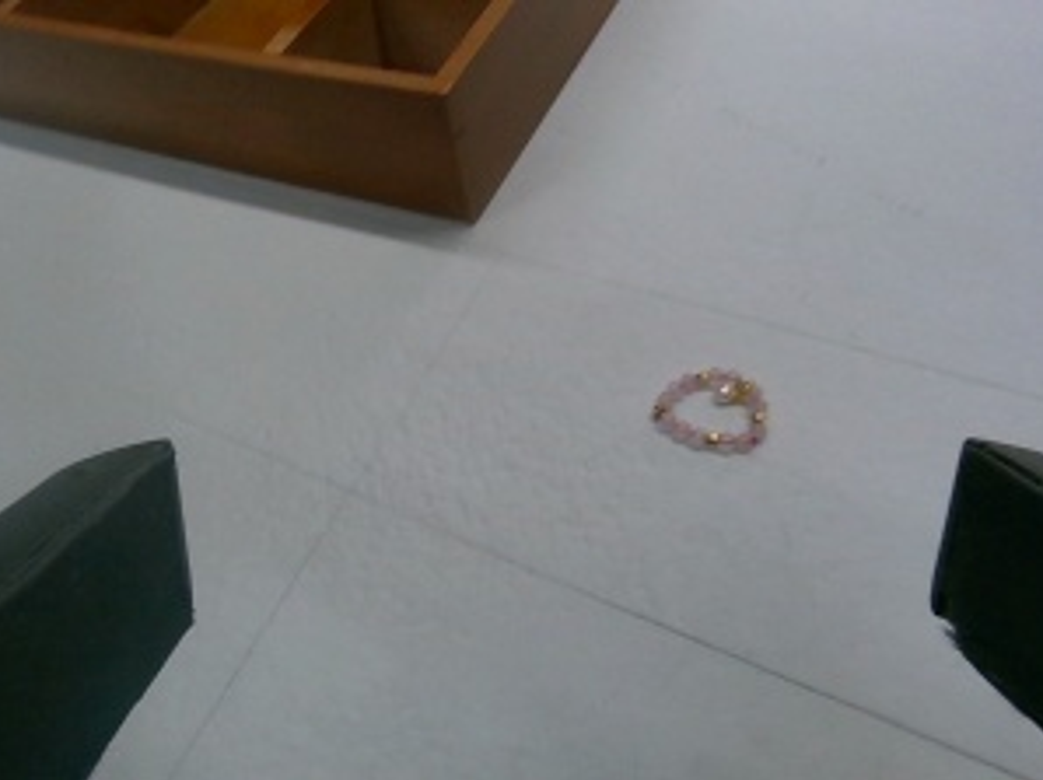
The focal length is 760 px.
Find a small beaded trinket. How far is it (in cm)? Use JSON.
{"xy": [733, 393], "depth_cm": 20.4}
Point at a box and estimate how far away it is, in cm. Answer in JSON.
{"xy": [372, 99], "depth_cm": 22.4}
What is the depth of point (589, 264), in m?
0.24
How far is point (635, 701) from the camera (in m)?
0.17
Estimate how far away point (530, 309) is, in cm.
23.1
